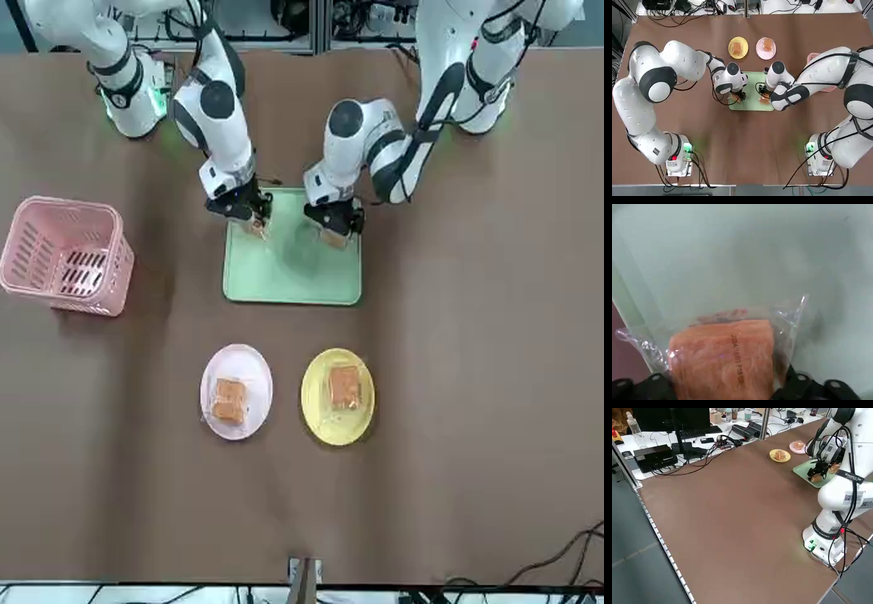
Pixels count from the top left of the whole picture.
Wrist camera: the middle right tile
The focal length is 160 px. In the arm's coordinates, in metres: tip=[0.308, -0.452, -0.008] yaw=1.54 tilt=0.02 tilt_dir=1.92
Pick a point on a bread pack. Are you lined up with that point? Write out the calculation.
Bread pack: at (724, 357)
Where the gripper would land: (734, 355)
Gap right in the picture ≈ -0.004 m
Gap up in the picture ≈ 0.023 m
Picture right, in the arm's axes = (cos(yaw), sin(yaw)) = (cos(1.54), sin(1.54)) = (0.031, 1.000)
Picture up, in the arm's axes = (-sin(yaw), cos(yaw)) = (-1.000, 0.031)
Move = gap right * picture right + gap up * picture up = -0.004 * (0.031, 1.000) + 0.023 * (-1.000, 0.031) = (-0.023, -0.003) m
Target = tip + move = (0.308, -0.452) + (-0.023, -0.003) = (0.285, -0.455) m
Distance to move = sqrt((-0.023)^2 + (-0.003)^2) = 0.023 m
Lined up (within 0.02 m)? 0.023 >= 0.02, so no
